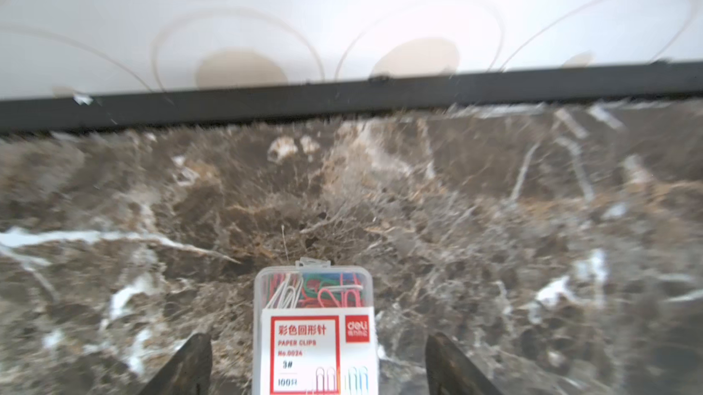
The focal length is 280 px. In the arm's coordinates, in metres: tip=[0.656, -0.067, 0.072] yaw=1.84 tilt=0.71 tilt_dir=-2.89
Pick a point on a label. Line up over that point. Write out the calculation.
Label: pixel (319, 371)
Where the gripper would land: (317, 332)
Gap right in the image: about 0.000 m
Gap up in the image: about -0.015 m
Image right, in the arm's axes = (cos(yaw), sin(yaw)) = (cos(1.84), sin(1.84)) = (-0.266, 0.964)
Image up, in the arm's axes = (-sin(yaw), cos(yaw)) = (-0.964, -0.266)
Move = gap right * image right + gap up * image up = 0.000 * (-0.266, 0.964) + (-0.015) * (-0.964, -0.266) = (0.014, 0.004) m
New position = tip + move = (0.656, -0.067) + (0.014, 0.004) = (0.670, -0.063) m
Distance to move = sqrt(0.014^2 + 0.004^2) = 0.015 m
Lined up before the move (within 0.02 m)? 0.015 < 0.02, so yes
